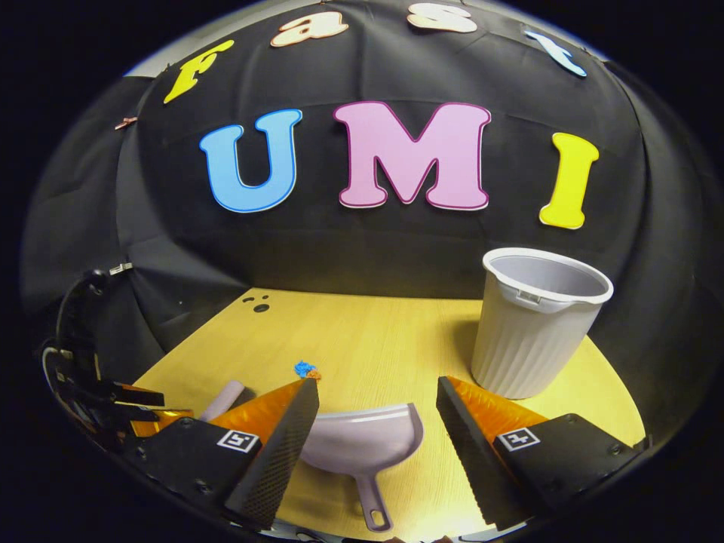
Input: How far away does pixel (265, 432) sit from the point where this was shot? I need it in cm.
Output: around 7.4 cm
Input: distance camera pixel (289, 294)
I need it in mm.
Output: around 805 mm
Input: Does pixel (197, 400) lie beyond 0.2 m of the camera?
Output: yes
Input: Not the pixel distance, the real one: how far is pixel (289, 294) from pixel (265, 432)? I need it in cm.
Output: around 76.0 cm
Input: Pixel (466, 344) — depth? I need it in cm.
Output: around 50.9 cm
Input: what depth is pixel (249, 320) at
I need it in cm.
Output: around 63.3 cm
